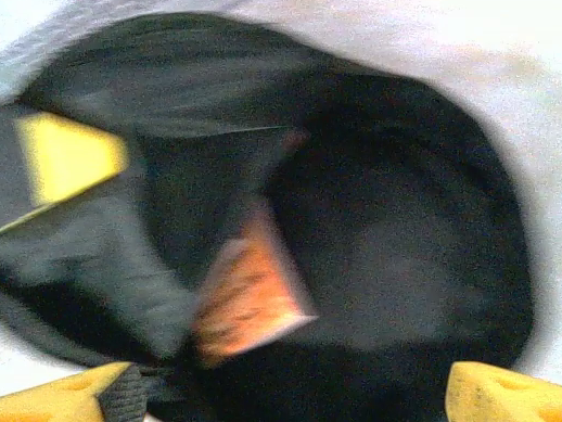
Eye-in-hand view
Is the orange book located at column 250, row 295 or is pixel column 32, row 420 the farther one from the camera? The orange book located at column 250, row 295.
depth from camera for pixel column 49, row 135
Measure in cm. Approx. 16.8 cm.
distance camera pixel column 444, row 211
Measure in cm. Approx. 31.5 cm.
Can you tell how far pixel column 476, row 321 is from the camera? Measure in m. Approx. 0.280 m.
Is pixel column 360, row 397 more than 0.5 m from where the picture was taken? No.
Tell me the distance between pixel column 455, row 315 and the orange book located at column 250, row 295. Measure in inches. Approx. 6.1 in.
